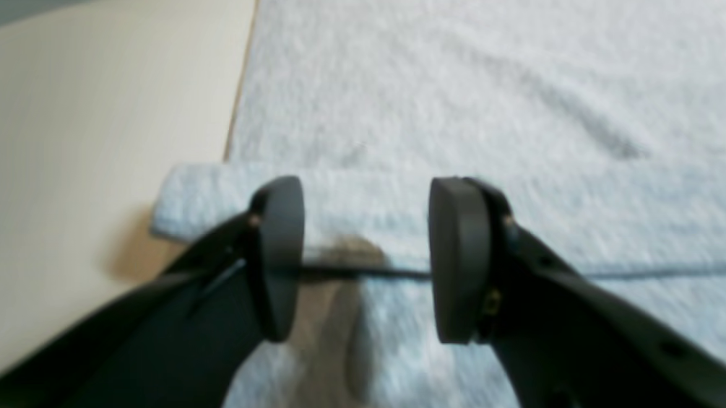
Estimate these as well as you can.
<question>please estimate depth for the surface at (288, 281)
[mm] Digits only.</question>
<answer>105</answer>
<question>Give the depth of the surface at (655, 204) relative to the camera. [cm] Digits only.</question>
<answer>16.4</answer>
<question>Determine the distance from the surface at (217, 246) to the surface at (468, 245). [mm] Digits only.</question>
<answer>54</answer>
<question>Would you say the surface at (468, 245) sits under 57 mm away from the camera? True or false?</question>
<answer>false</answer>
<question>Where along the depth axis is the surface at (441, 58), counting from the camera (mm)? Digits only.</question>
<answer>228</answer>
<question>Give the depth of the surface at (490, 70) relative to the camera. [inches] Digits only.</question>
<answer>8.7</answer>
